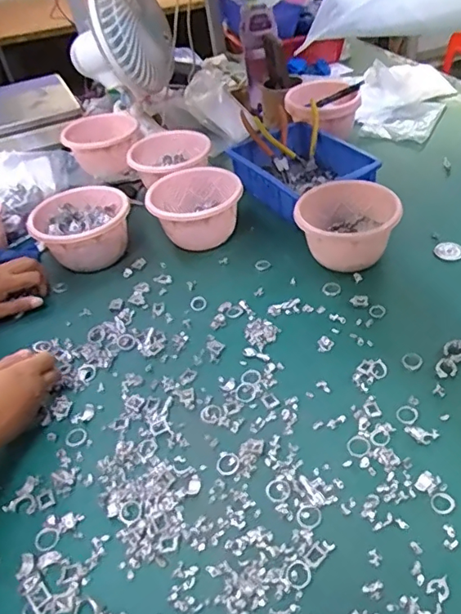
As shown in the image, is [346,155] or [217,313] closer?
[217,313]

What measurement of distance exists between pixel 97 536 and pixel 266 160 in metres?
0.689

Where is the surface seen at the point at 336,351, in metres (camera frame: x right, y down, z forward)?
(0.134, 0.056, 0.653)

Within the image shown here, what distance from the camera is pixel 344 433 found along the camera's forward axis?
56.4 cm

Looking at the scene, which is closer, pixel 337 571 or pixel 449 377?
pixel 337 571

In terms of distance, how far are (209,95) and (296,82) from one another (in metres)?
0.186

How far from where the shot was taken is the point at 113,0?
34.94 inches

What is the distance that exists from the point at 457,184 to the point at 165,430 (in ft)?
2.157

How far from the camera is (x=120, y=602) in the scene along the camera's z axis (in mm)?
475

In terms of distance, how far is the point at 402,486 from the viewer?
19.94 inches

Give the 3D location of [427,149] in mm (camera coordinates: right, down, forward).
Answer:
(383, -309, 992)

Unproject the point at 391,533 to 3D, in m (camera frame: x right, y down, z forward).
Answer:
(0.149, 0.209, 0.476)

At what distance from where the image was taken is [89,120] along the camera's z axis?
1.054 metres

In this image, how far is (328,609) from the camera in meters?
0.439

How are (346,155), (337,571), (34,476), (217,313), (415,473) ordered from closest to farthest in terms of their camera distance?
(337,571) → (415,473) → (34,476) → (217,313) → (346,155)

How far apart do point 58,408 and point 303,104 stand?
73.4 centimetres

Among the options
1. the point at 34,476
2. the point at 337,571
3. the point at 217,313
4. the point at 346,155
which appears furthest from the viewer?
the point at 346,155

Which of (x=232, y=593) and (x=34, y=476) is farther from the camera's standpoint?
(x=34, y=476)

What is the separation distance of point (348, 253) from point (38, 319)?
17.68 inches

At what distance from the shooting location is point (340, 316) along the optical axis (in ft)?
2.277

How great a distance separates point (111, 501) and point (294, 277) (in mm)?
394

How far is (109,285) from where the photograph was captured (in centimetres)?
81.6

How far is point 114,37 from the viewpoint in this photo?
2.986 feet
